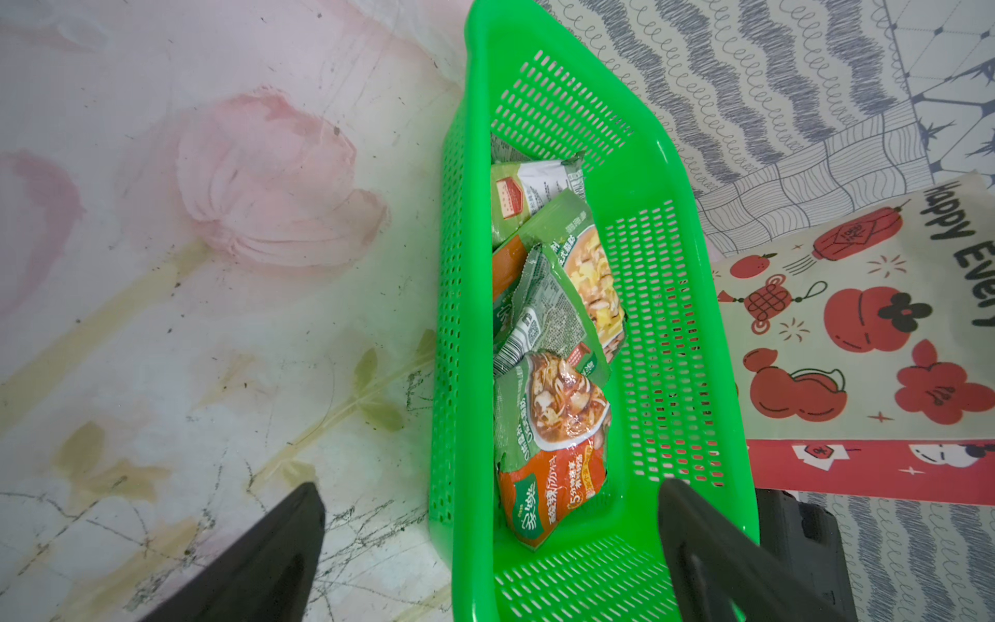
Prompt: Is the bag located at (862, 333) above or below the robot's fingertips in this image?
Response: above

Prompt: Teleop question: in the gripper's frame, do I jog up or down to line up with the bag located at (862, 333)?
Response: down

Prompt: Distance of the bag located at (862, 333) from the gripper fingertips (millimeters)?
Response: 337

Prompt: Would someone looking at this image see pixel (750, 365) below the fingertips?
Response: no

